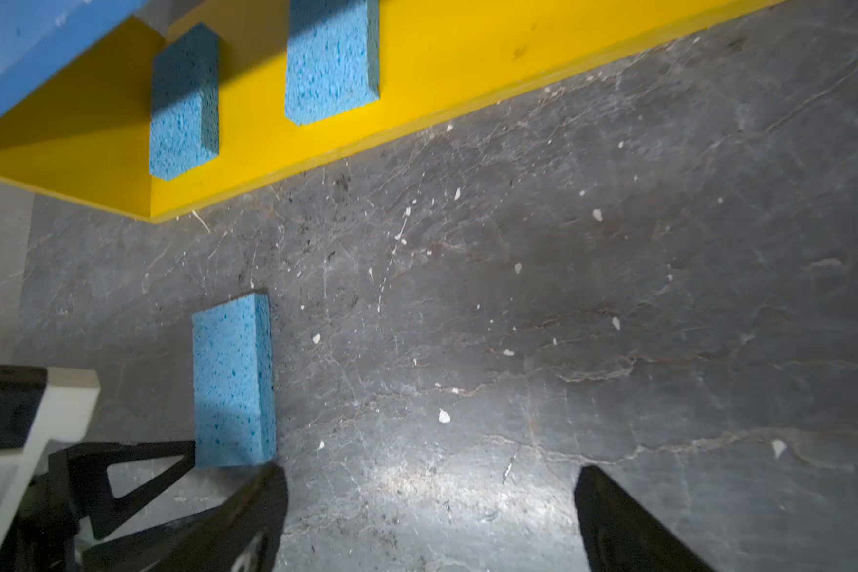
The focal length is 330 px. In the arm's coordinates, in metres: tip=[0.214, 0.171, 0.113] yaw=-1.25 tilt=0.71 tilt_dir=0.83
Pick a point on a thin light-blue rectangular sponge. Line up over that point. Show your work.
Thin light-blue rectangular sponge: pixel (334, 27)
Where the gripper would land: (507, 412)
Error right in the image ≈ -0.112 m
Error up in the image ≈ 0.247 m
Image right, in the arm's axes = (cos(yaw), sin(yaw)) = (cos(-1.25), sin(-1.25)) = (0.315, -0.949)
Image up, in the arm's axes = (-sin(yaw), cos(yaw)) = (0.949, 0.315)
Move = error right × image right + error up × image up = -0.112 × (0.315, -0.949) + 0.247 × (0.949, 0.315) = (0.199, 0.184) m
Goal = tip + move = (0.214, 0.171) + (0.199, 0.184) = (0.413, 0.355) m
Distance to move = √(0.199² + 0.184²) = 0.271 m
Lined up already (within 0.02 m)? 0.271 ≥ 0.02, so no
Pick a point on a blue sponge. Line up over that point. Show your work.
Blue sponge: pixel (233, 392)
Where the gripper would land: (507, 412)
Error right in the image ≈ -0.209 m
Error up in the image ≈ 0.000 m
Image right, in the arm's axes = (cos(yaw), sin(yaw)) = (cos(-1.25), sin(-1.25)) = (0.315, -0.949)
Image up, in the arm's axes = (-sin(yaw), cos(yaw)) = (0.949, 0.315)
Move = error right × image right + error up × image up = -0.209 × (0.315, -0.949) + 0.000 × (0.949, 0.315) = (-0.066, 0.198) m
Goal = tip + move = (0.214, 0.171) + (-0.066, 0.198) = (0.148, 0.369) m
Distance to move = √((-0.066)² + 0.198²) = 0.209 m
Lined up already (within 0.02 m)? 0.209 ≥ 0.02, so no
